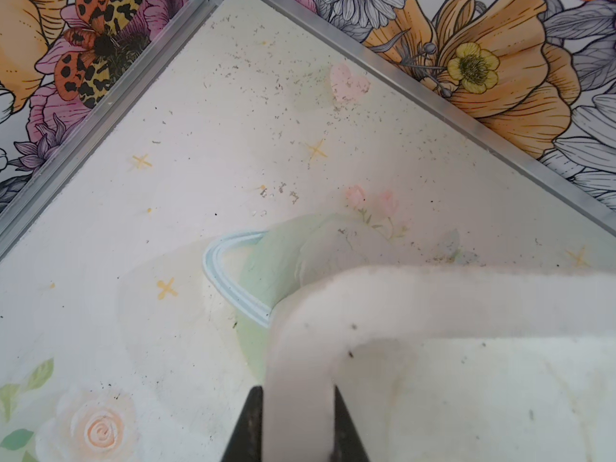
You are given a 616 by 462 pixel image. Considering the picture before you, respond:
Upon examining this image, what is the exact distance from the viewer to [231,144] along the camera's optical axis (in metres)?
0.36

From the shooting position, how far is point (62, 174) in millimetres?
342

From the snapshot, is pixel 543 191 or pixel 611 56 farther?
pixel 543 191

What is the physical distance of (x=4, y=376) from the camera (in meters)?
0.30

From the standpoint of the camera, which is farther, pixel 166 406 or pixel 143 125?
pixel 143 125

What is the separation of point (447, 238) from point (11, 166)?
0.47 meters

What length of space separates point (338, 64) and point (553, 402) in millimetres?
383

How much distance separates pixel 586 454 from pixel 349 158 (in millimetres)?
304

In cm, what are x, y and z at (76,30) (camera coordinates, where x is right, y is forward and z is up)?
(-23.4, 31.3, 18.9)

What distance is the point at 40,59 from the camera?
0.976ft

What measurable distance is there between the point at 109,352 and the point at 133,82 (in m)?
0.28

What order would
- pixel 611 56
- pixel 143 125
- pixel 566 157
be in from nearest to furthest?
pixel 611 56, pixel 143 125, pixel 566 157

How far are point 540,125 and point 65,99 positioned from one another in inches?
20.98

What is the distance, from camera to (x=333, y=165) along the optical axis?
1.211 feet

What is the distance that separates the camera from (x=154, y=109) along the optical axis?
36.4 centimetres

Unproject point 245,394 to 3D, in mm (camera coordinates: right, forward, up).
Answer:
(-62, 314, -150)

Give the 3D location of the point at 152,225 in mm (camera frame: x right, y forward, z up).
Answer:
(-167, 338, 6)

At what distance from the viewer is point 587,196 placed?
15.57 inches

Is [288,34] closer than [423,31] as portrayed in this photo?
No

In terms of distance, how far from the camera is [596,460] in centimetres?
11.3

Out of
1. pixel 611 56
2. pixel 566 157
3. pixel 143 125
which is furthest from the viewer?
pixel 566 157

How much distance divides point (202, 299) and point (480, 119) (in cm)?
38.8

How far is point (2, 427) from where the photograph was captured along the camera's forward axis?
29.2 centimetres
